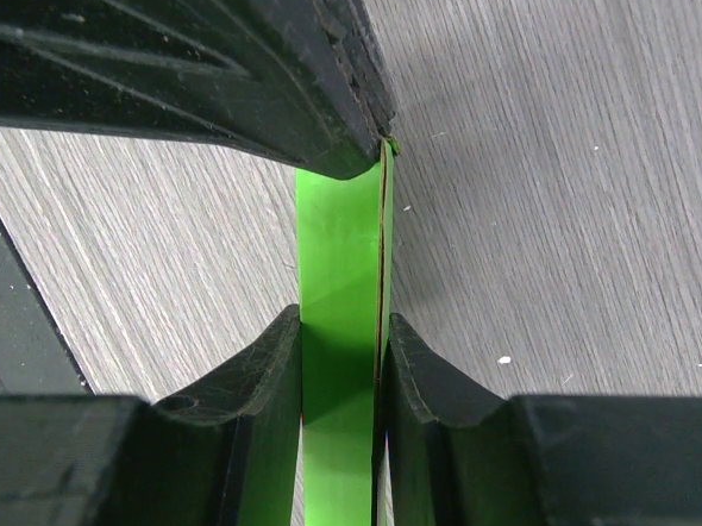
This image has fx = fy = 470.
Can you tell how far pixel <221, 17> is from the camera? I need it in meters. Roughly 0.055 m
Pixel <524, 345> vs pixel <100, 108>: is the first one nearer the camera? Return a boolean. False
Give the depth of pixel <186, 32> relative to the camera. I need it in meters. Roughly 0.059 m
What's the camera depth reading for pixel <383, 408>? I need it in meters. Roughly 0.128 m
